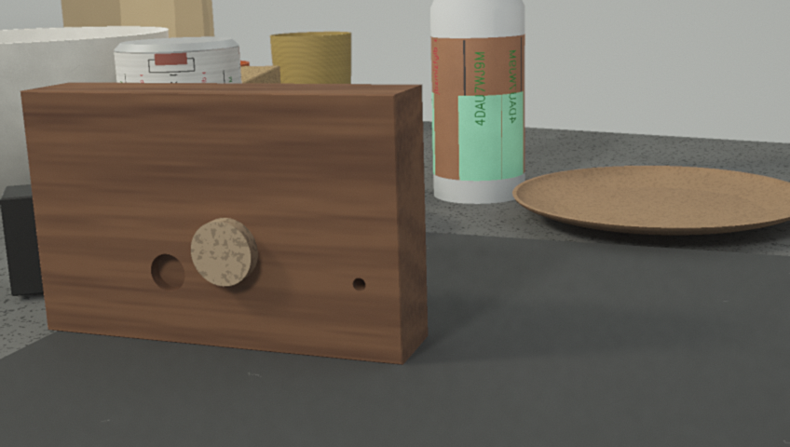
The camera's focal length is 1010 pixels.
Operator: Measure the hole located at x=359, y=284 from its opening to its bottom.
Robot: 8 mm
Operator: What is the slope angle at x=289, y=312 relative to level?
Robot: 90 degrees
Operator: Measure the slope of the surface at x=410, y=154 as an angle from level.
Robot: 90 degrees
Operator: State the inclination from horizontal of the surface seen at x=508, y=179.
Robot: 89 degrees
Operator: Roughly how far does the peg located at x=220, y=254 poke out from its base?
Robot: 6 mm
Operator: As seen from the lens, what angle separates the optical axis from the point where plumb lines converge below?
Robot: 76 degrees
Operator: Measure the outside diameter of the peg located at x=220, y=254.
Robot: 26 mm
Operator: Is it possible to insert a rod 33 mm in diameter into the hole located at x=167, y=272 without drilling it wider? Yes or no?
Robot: no
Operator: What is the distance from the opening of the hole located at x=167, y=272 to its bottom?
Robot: 6 mm
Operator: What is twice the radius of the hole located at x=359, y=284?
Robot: 5 mm
